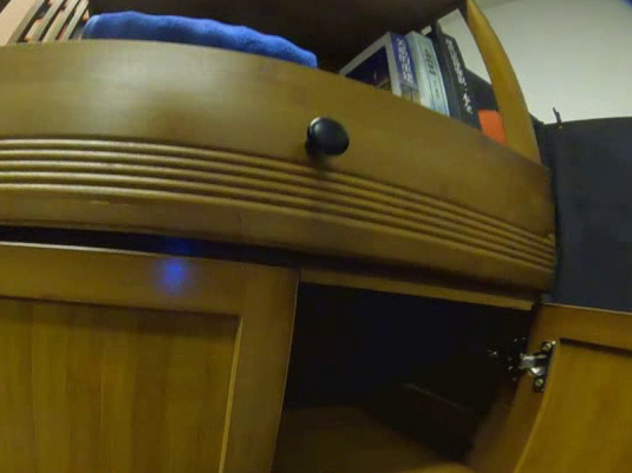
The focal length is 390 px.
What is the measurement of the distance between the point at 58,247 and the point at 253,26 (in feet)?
2.101

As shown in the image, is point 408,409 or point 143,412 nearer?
point 143,412

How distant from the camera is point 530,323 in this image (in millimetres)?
314

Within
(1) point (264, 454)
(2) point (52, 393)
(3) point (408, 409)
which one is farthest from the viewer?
(3) point (408, 409)

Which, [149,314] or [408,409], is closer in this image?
[149,314]

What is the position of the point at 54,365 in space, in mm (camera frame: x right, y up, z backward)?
(-134, -72, -150)

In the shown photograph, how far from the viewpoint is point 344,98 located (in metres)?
0.232

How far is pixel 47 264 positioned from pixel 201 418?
0.427ft

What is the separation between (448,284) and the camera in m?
0.259

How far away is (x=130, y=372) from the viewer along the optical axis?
168mm

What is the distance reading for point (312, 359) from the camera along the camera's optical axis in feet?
1.704

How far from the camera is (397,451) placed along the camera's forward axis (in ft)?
1.201

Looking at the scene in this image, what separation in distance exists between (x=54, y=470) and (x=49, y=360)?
85 mm

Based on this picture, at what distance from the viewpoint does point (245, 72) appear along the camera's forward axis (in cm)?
20.6

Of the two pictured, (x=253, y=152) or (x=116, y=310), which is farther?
(x=253, y=152)

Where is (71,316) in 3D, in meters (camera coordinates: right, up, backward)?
(-0.122, -0.042, -0.157)

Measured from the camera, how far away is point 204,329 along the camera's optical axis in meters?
0.187

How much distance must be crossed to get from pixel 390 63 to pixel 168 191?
412mm

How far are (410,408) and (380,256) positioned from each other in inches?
12.72

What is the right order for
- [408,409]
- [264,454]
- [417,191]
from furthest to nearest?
[408,409] > [417,191] > [264,454]

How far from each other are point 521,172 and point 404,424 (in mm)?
366

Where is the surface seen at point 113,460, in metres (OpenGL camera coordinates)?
(-0.112, -0.146, -0.158)

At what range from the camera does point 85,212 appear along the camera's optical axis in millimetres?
159
